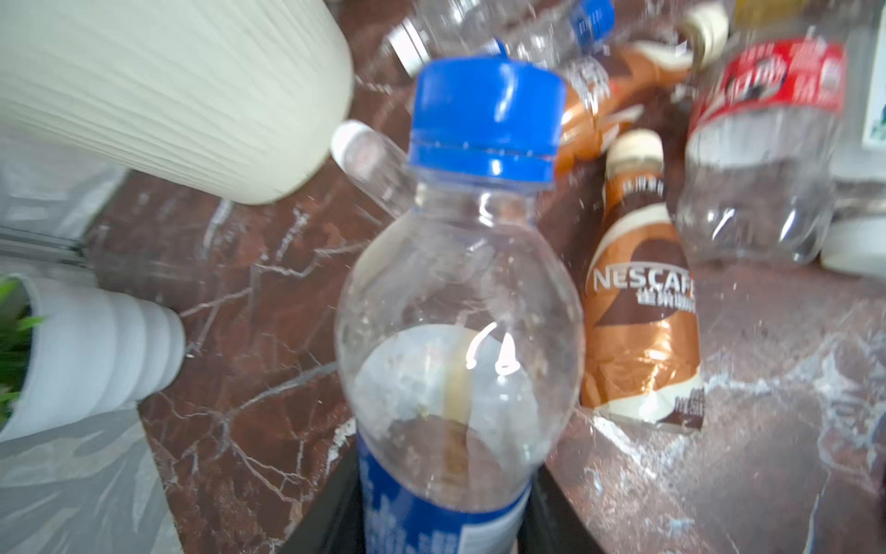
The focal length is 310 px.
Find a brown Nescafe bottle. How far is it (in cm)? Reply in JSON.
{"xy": [641, 383], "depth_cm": 15.1}
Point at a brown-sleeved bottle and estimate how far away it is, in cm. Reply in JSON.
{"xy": [613, 81], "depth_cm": 18.7}
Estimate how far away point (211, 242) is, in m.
0.359
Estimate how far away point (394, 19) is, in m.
0.317
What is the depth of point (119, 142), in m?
0.215
